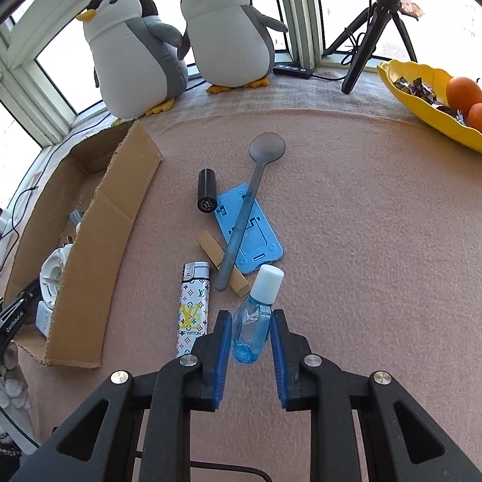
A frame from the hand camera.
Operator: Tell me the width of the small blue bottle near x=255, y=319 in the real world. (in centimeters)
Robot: Approx. 1.8 cm.
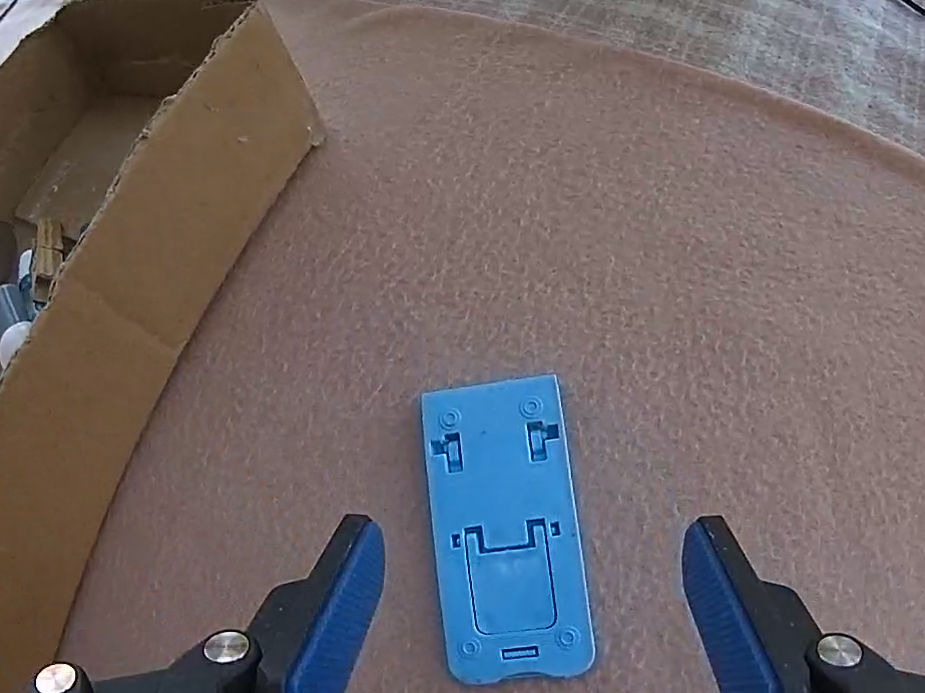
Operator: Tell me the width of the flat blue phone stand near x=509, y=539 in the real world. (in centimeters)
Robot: Approx. 3.7 cm.
